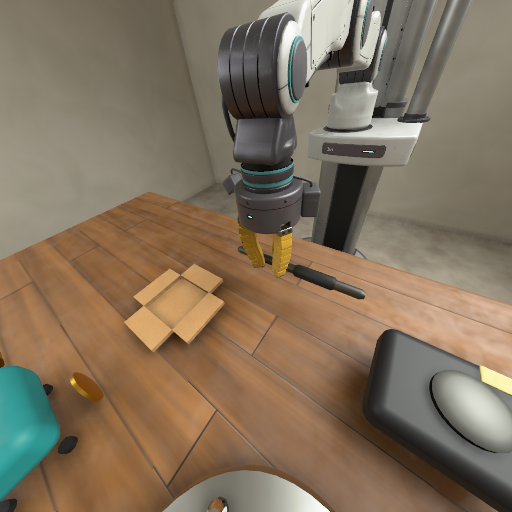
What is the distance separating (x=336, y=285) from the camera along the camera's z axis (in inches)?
11.07

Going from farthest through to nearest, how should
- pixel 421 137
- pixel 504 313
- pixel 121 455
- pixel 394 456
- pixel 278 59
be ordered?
pixel 421 137, pixel 504 313, pixel 121 455, pixel 394 456, pixel 278 59

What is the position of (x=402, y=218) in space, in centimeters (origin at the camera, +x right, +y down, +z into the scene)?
(139.7, -35.8, 178.1)

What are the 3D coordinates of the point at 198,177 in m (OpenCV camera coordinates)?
(-0.820, -1.119, 2.662)

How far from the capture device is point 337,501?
18.7 centimetres

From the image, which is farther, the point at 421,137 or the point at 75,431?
the point at 421,137

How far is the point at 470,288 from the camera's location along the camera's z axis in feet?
3.995

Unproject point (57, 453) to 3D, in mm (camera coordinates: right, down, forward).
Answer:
(-248, 247, 233)

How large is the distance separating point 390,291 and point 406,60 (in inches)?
29.72

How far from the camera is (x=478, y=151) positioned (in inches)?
50.20

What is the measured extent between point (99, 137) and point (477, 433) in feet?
8.248

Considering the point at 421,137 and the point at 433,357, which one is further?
the point at 421,137

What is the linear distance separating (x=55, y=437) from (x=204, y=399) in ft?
0.525

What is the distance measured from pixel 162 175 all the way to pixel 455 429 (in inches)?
106.03

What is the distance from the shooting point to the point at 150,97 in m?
1.888

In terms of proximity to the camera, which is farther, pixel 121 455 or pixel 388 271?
pixel 388 271

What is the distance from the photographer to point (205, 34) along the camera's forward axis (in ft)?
5.862

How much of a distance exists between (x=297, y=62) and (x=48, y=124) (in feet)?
7.292

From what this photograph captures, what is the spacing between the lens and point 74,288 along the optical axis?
439mm

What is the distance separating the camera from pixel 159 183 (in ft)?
7.364

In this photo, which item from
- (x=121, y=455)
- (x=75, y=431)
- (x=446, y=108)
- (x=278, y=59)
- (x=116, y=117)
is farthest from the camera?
(x=116, y=117)

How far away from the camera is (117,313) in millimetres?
376

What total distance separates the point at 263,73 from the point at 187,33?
280.0 cm
